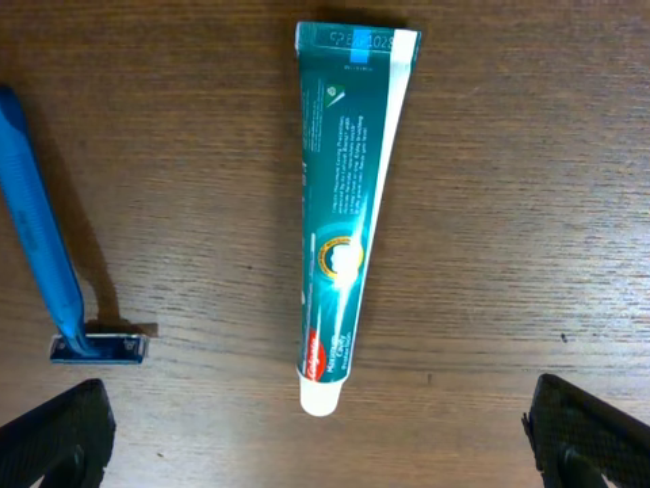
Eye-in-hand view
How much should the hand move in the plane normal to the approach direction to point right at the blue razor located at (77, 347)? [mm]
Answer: left by 99 mm, then down by 42 mm
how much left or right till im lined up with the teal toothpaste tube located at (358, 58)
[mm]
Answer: right by 10 mm
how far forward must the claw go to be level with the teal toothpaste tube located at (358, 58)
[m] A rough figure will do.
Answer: approx. 0.06 m
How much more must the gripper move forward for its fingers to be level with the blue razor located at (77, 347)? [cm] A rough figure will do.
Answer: approx. 7 cm
